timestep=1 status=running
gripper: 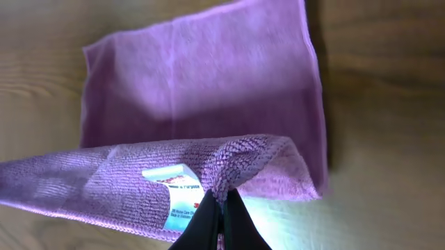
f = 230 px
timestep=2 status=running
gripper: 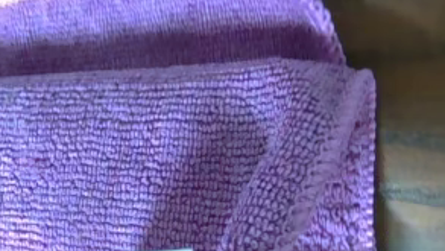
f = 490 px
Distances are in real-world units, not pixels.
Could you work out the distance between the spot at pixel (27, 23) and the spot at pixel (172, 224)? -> 8.0 cm
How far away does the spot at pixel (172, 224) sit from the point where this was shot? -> 13.1 cm
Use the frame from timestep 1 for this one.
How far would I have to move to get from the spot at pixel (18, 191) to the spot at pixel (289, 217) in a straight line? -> 22.7 cm
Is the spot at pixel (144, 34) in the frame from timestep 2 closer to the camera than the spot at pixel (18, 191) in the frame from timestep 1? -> yep
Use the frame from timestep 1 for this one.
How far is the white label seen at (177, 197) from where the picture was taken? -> 12.0 cm
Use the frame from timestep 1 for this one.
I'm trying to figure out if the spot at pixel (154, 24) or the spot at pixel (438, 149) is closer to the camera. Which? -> the spot at pixel (438, 149)
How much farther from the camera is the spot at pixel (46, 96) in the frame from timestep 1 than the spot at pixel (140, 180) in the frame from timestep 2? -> 21.4 cm
